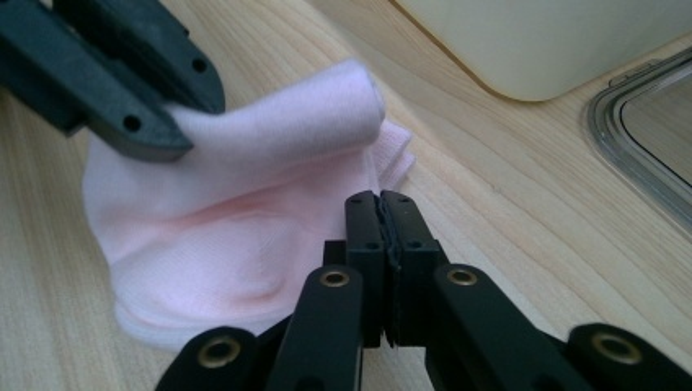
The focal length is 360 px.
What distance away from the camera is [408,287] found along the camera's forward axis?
66 millimetres

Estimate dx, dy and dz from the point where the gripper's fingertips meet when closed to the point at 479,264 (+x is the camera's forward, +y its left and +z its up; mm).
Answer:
(10, -37, -18)

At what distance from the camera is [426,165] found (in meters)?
0.14

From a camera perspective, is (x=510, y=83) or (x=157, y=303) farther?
(x=510, y=83)

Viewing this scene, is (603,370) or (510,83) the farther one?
(510,83)

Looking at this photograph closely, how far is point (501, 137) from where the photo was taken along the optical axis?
6.06 inches

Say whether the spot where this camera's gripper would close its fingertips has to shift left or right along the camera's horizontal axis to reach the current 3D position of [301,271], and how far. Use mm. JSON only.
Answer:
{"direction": "left", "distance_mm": 21}

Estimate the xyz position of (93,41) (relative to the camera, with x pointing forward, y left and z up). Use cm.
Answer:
(7.8, 5.6, 3.4)

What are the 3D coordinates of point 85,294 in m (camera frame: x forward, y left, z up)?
(0.107, 0.079, -0.030)

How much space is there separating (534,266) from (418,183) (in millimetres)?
50

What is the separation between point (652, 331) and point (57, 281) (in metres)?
0.19

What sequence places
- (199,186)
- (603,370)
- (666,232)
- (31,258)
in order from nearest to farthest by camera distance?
(603,370) < (199,186) < (31,258) < (666,232)

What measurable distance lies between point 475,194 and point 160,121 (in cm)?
11.1

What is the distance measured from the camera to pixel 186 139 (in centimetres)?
7.7

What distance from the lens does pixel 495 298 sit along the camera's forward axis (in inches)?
2.20

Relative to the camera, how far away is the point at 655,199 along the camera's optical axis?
14.3cm

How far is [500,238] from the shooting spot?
129 mm

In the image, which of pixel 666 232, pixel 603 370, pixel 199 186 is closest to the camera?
pixel 603 370

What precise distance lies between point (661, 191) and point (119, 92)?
188 millimetres

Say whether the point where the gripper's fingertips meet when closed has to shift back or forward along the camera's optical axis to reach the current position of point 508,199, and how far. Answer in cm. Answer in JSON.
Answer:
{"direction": "forward", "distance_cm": 2.5}

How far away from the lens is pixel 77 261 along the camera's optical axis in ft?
0.37

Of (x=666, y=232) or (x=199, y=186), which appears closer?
(x=199, y=186)

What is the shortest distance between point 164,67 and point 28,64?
0.073 feet

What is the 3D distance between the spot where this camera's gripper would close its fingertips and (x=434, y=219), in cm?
3.0

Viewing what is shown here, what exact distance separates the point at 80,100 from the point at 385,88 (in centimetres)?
12.4

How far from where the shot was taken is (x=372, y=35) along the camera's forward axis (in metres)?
0.18

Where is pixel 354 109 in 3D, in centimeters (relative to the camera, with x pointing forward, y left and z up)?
(7.7, -0.2, 1.8)
